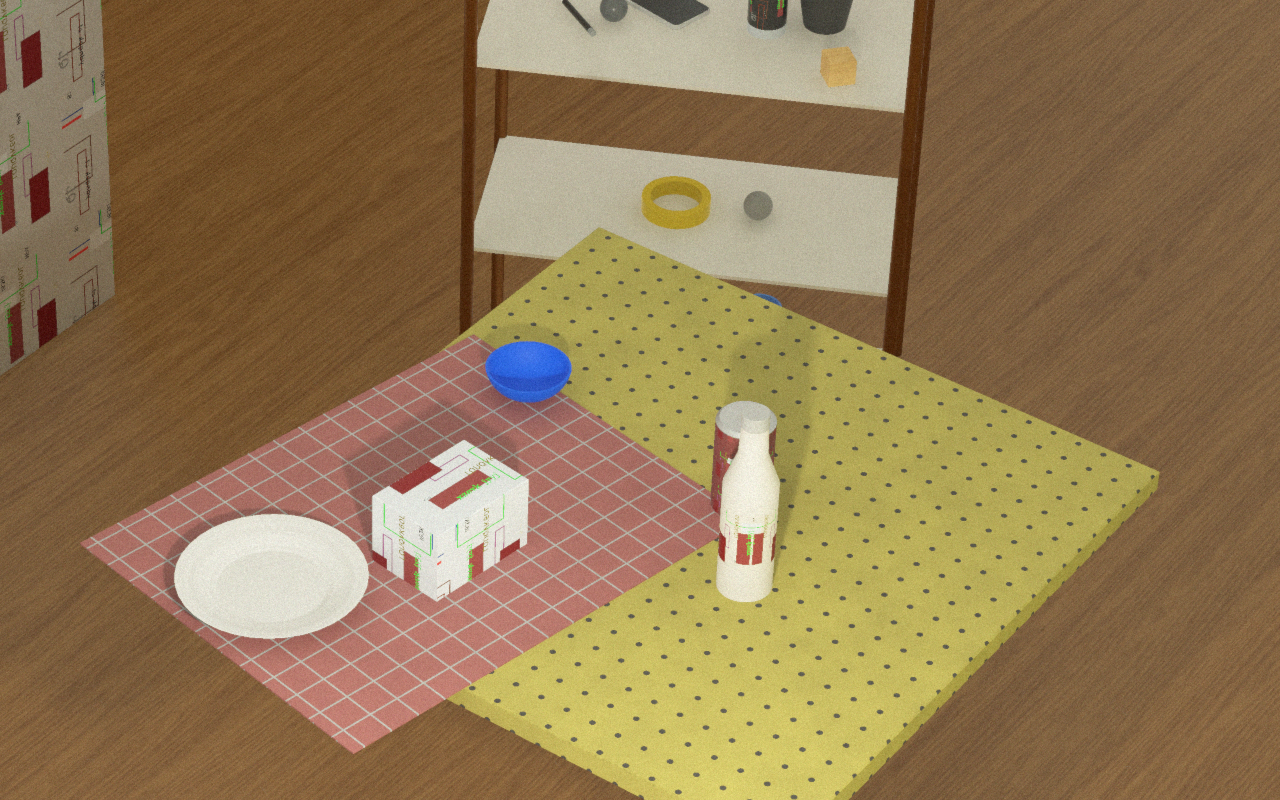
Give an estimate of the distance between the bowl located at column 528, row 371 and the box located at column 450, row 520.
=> Approximately 0.39 m
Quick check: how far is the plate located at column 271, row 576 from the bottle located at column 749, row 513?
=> Approximately 0.51 m
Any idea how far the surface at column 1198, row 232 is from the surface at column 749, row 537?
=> Approximately 2.42 m
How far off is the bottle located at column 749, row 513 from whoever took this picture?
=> Approximately 4.35 m
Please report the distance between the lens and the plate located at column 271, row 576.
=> Approximately 4.42 m
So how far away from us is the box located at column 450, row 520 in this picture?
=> Approximately 4.37 m
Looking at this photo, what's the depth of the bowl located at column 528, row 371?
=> Approximately 4.72 m
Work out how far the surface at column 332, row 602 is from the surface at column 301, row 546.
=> Approximately 0.10 m
